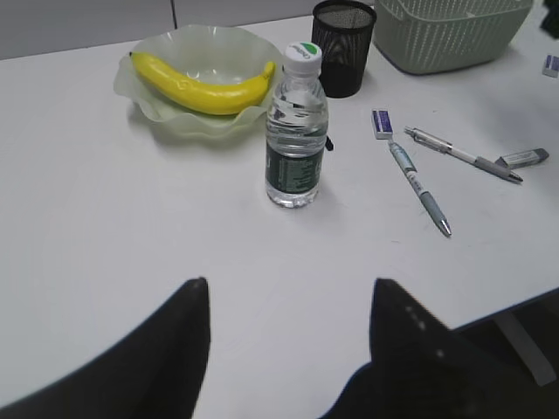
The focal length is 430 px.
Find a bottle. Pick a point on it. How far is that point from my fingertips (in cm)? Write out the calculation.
Where the fingertips would meet: at (289, 319), depth: about 12.0 cm
Bottle: at (296, 149), depth: about 38.6 cm
Ahead = object depth - fingertip depth = 38.6 - 12.0 = 26.6 cm
Right of the fingertips: about 1.2 cm
Down from the fingertips: about -7.4 cm
Total distance = sqrt(ahead^2 + right^2 + down^2) = sqrt(26.6^2 + 1.2^2 + (-7.4)^2) = 27.6 cm
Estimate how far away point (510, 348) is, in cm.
103.4
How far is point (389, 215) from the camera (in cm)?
45.6
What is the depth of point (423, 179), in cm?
49.4
